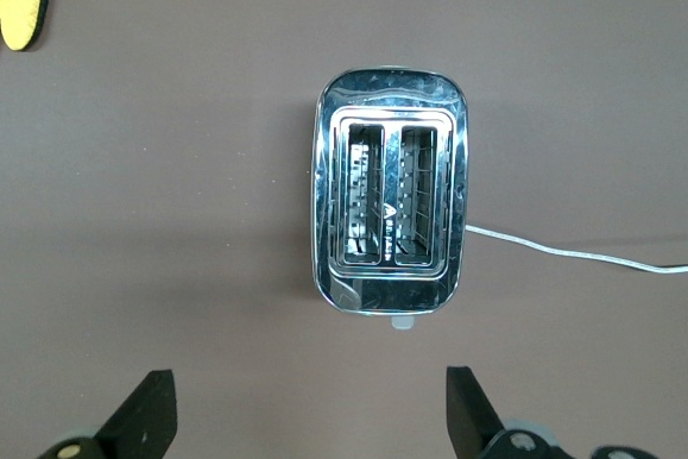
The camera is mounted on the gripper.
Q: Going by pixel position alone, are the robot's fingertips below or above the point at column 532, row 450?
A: Above.
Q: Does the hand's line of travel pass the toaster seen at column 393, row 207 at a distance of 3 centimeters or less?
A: no
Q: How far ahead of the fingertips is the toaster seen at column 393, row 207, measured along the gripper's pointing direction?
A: Approx. 325 millimeters.
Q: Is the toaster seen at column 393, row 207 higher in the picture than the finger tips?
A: Yes.
